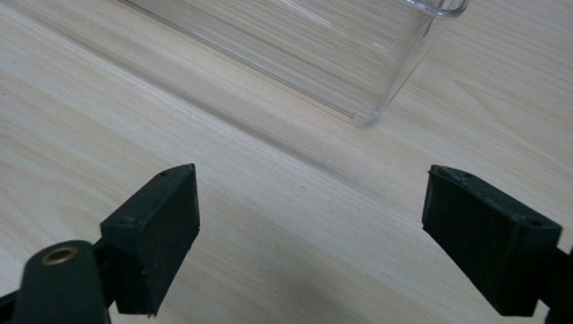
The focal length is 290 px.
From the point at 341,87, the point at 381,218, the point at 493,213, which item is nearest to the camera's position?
the point at 493,213

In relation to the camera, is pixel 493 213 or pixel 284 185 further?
pixel 284 185

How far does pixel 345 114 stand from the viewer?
17.9 cm

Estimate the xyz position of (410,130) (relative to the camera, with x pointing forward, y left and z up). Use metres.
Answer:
(0.181, -0.077, 0.019)

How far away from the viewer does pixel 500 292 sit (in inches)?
2.74

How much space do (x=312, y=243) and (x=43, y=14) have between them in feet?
0.70

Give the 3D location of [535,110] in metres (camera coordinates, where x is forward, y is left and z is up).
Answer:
(0.203, -0.174, 0.036)

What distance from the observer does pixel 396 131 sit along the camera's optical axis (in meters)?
0.18

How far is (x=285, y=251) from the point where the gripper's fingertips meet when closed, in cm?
4.6

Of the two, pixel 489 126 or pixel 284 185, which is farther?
pixel 489 126

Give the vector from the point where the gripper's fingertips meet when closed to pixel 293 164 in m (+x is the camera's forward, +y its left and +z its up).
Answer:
(0.048, 0.005, 0.005)

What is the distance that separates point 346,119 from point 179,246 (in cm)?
12.7

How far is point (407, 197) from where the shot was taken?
0.528ft

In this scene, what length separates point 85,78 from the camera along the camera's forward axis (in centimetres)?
16.5

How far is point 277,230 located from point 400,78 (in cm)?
13.2

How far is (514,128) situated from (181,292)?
0.22 meters

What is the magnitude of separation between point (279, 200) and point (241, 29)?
0.12 m

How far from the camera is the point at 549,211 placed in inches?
6.69

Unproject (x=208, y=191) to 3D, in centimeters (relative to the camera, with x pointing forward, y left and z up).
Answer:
(14.7, 3.9, -1.5)

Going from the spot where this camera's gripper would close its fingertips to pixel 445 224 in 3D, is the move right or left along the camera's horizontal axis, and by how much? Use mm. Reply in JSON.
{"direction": "right", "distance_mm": 40}

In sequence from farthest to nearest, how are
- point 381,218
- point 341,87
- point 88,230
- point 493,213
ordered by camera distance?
point 341,87 > point 381,218 > point 88,230 > point 493,213

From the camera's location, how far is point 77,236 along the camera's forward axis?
0.426 ft

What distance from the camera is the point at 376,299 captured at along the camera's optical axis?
13.6 cm

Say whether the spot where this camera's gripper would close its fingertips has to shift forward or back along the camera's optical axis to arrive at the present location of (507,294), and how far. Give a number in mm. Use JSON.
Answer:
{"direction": "back", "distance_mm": 43}

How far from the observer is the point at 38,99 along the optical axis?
0.16 m

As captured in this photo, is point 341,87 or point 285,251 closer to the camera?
point 285,251

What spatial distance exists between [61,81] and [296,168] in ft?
0.46
